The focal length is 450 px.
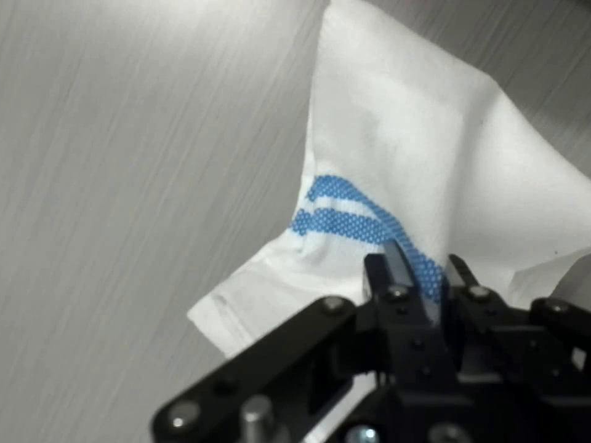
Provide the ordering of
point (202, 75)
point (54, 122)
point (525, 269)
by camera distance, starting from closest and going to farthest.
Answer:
point (525, 269) < point (202, 75) < point (54, 122)

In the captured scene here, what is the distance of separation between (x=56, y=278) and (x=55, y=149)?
81 millimetres

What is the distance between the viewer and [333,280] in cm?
19.8

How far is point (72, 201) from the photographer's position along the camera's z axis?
0.28m

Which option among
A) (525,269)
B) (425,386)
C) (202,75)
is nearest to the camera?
(425,386)

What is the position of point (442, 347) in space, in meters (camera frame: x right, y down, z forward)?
(0.032, 0.027, 0.095)

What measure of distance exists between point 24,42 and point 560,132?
28.9 cm

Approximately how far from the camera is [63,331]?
0.999ft

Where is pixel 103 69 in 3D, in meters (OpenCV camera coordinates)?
(-0.105, -0.083, 0.256)

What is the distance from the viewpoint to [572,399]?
0.08 metres

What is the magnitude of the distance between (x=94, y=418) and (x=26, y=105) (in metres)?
0.21

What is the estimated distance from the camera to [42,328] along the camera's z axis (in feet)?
1.01

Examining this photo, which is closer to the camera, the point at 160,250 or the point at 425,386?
the point at 425,386

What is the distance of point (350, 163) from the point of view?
0.606 feet

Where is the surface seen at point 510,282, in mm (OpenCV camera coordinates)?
(91, 26, 184)

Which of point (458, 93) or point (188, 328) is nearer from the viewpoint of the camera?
point (458, 93)

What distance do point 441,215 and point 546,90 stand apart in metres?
0.11

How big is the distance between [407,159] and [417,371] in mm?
95

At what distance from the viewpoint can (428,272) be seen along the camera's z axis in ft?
0.48

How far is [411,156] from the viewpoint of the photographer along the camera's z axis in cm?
16.4

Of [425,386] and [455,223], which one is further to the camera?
[455,223]

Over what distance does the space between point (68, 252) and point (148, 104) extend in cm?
10.7

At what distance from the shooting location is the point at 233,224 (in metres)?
0.26
